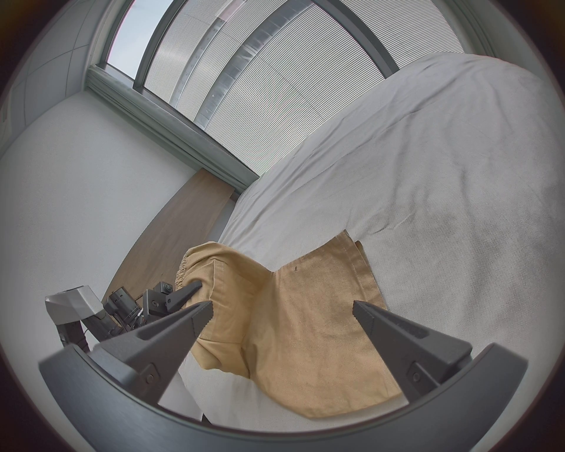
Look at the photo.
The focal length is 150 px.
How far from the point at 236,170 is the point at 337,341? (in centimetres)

140.1 cm

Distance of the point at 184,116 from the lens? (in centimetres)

107.4 cm

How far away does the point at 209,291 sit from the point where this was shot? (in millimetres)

209 mm

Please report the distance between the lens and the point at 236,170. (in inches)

51.5 in

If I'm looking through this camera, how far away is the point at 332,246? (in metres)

0.264 m

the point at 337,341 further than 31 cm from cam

No

